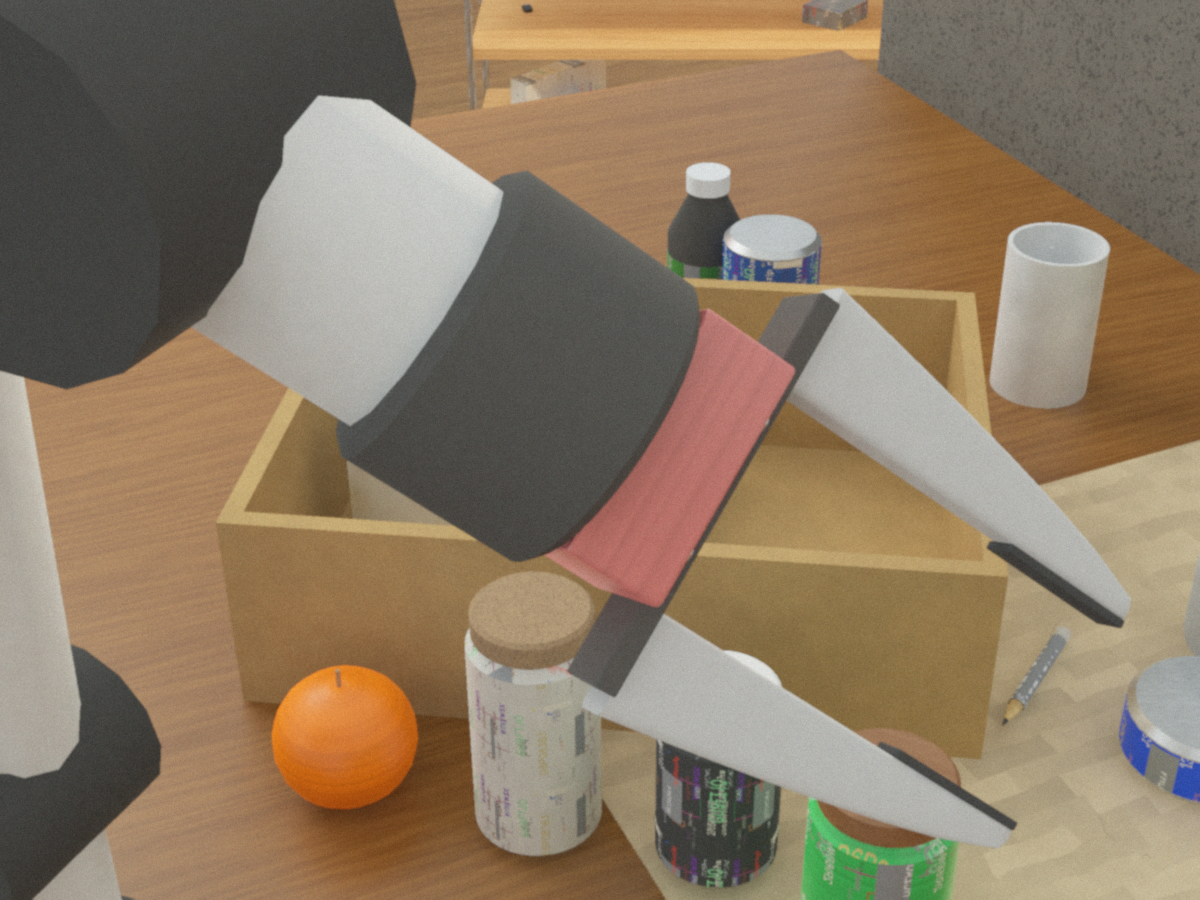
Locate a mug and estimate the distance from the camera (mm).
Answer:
(1048, 314), 1167 mm

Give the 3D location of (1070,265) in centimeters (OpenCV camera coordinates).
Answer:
(31.2, -12.2, 114.6)

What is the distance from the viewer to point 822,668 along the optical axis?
88.9cm

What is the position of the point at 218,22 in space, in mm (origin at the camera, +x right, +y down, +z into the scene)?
(-73, -81, 329)

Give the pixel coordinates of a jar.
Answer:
[532, 714]

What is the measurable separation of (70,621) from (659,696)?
702 mm

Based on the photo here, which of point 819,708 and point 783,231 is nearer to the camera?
point 819,708

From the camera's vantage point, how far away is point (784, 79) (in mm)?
1742

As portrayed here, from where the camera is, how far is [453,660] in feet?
3.009

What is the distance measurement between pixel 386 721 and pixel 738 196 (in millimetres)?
777

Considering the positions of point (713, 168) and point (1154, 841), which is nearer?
point (1154, 841)

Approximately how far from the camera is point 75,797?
66.4 cm

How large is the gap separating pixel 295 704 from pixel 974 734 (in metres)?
0.349

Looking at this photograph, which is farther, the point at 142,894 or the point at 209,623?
the point at 209,623

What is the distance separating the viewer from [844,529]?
1079mm

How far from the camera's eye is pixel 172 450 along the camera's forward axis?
45.99 inches

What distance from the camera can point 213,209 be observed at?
1.058 ft

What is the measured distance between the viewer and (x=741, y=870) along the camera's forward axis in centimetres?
82.3

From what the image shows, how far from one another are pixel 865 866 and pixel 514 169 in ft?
3.186
